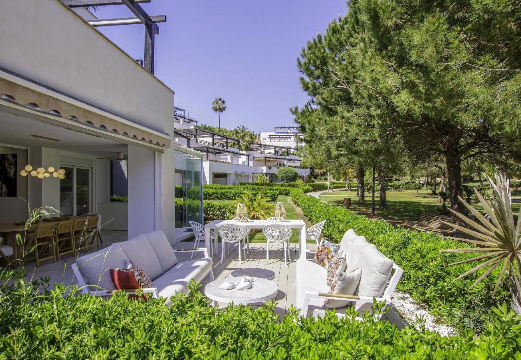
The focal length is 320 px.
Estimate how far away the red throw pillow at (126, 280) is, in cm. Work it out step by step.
Edges: (109, 270), (139, 287)
True size ≈ 38.8 cm
Size in pixels = √((139 − 109)² + (287 − 270)²) = 34 px
Depth = focal length × true size / size in pixels = 320 × 38.8 / 34 = 365.2 cm
